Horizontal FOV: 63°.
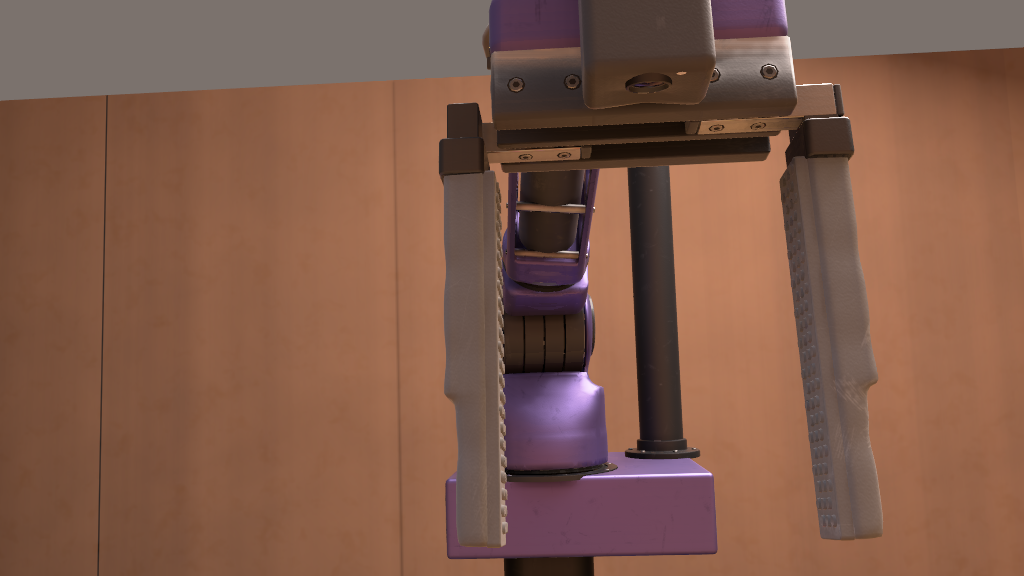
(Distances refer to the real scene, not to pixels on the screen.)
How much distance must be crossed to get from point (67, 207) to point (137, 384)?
0.528 m

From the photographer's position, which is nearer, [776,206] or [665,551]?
[665,551]

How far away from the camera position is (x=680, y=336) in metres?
2.137

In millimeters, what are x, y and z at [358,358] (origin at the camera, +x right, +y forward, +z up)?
(-403, 2181, -185)

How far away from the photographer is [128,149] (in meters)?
2.277

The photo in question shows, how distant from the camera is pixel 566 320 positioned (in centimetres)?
86.8

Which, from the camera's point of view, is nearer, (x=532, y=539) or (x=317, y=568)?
(x=532, y=539)

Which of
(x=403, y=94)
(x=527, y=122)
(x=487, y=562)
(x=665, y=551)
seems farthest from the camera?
(x=403, y=94)

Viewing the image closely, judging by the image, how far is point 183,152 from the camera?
2.267 metres

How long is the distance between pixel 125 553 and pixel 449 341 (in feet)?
7.512

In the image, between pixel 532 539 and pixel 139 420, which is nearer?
pixel 532 539

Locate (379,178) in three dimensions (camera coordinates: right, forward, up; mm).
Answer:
(-355, 2227, 293)

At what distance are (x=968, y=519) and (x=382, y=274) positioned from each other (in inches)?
62.80

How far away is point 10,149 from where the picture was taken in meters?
2.298

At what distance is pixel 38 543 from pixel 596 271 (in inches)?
64.11

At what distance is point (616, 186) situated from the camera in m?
2.186

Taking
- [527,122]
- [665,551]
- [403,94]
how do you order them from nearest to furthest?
1. [527,122]
2. [665,551]
3. [403,94]

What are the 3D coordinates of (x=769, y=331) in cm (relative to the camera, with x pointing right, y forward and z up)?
(65.8, 212.4, -11.1)

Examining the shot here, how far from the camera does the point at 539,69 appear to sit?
22.5cm

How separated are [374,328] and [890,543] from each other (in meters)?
1.405

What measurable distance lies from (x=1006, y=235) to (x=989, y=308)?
0.193 m

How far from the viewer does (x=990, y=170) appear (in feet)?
6.992

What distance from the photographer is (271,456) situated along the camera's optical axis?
7.117 ft
